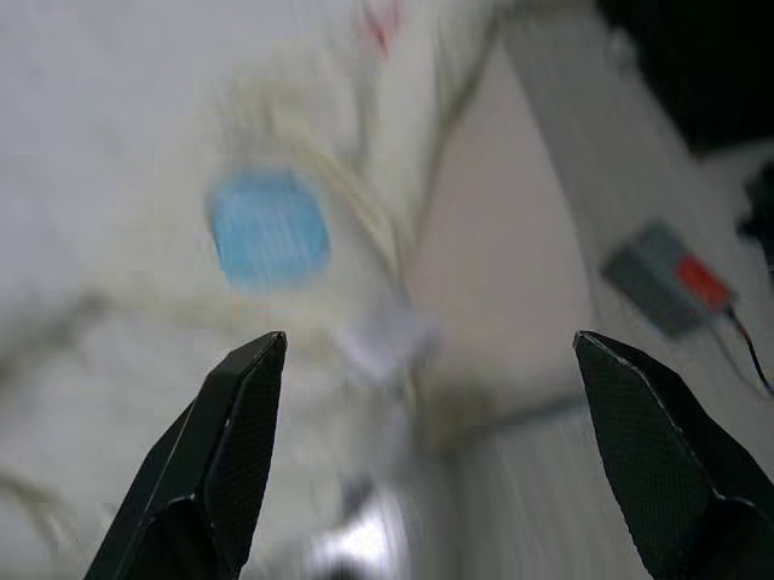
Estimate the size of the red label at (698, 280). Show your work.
Real size ≈ 9.5 cm
Opposite edges: (680, 262), (723, 304)
Size in the image = √((723 − 680)² + (304 − 262)²) = 60 px
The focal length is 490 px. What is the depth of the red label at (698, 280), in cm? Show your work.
Depth = focal length × real size / size in the image = 490 × 9.5 / 60 = 77.6 cm
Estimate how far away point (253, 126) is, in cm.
40.9
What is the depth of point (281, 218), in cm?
37.4
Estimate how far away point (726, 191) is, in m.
0.982
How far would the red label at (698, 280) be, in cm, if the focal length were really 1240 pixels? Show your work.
Depth = focal length × real size / size in the image = 1240 × 9.5 / 60 = 196.3 cm
